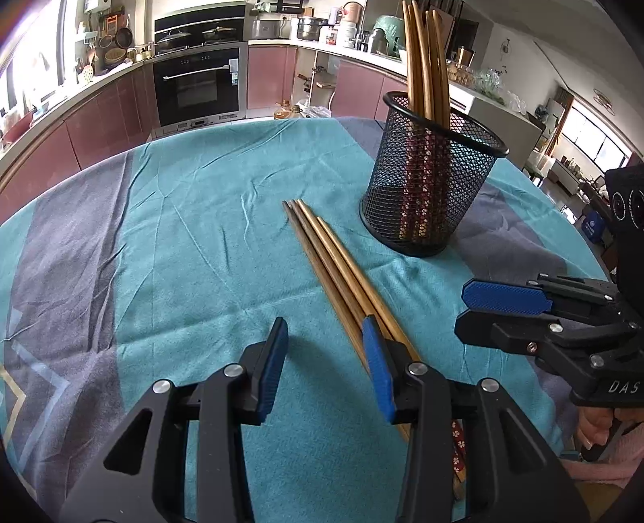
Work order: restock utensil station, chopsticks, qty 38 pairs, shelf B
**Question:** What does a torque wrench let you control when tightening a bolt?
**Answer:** The torque applied

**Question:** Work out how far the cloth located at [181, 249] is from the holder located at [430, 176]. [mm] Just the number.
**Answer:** 165

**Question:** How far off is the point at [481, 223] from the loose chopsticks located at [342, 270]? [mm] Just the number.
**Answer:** 169

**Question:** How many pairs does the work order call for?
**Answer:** 38 pairs

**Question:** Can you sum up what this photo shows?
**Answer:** A black gripper reaches toward loose chopsticks on a cloth-covered table, with a mesh cup of more chopsticks behind them and a kitchen in the background.

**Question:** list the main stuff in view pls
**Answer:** Chopsticks, a black mesh cup, a teal and grey cloth, black gripper jaws with blue pads, an oven, pink cabinets and a countertop with kitchenware.

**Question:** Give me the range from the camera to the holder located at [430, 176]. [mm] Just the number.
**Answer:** 129

